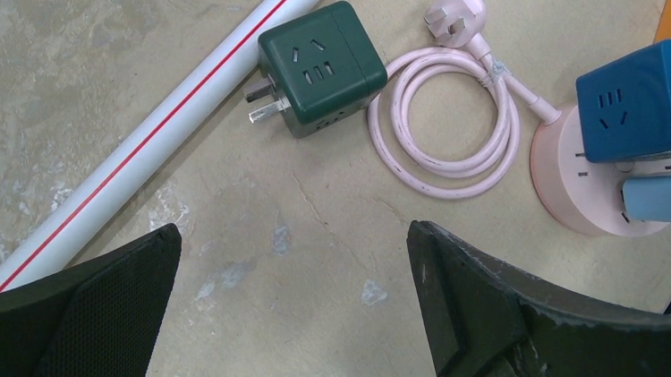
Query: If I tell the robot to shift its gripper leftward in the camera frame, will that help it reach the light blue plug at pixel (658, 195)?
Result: no
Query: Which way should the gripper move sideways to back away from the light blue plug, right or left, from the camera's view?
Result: left
